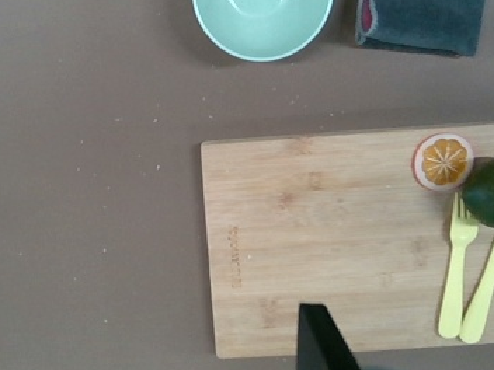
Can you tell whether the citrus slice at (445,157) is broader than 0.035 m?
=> yes
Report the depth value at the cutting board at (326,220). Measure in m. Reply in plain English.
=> The cutting board at (326,220) sits 0.54 m from the camera.
